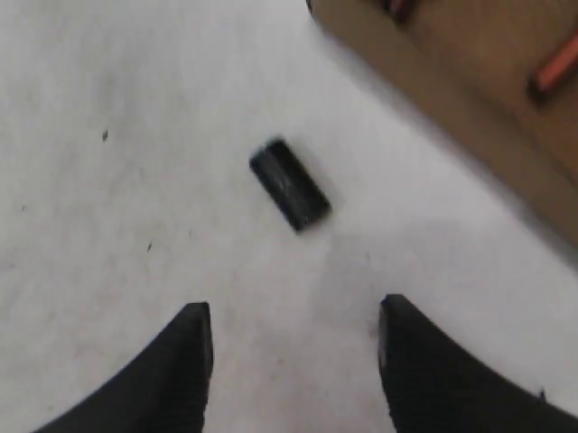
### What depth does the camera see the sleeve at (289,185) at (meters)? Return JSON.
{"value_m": 0.160}

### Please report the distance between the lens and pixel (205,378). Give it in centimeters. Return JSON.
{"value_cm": 11.0}

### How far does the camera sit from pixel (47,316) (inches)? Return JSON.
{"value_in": 7.6}

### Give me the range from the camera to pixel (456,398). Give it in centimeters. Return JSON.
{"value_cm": 7.3}

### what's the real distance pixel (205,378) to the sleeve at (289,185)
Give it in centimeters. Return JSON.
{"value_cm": 7.3}

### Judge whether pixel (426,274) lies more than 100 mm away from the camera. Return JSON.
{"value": true}

